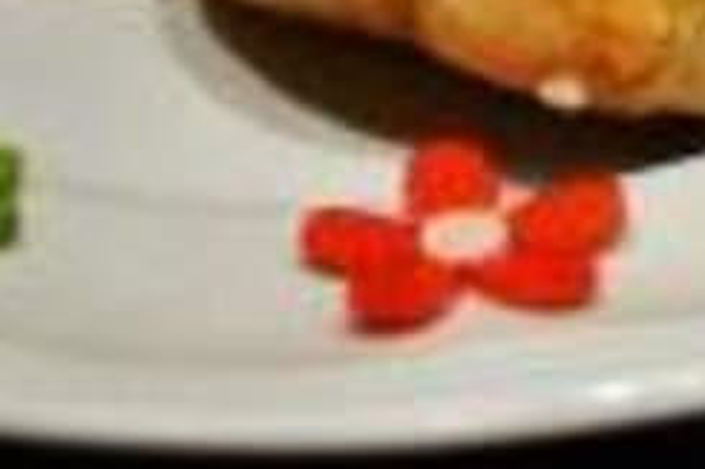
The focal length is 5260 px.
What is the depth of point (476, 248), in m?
0.57
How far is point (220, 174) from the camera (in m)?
0.61
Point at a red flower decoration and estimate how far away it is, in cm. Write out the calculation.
Position in the image: (464, 240)
Edge pixels: (300, 257), (622, 225)
Apparent size = sqrt((622 - 300)^2 + (257 - 225)^2) = 324 px
Actual size: about 3.5 cm
Distance from the camera = focal length * actual size / apparent size = 5260 * 3.5 / 324 = 56.8 cm
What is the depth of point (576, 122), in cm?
61.0
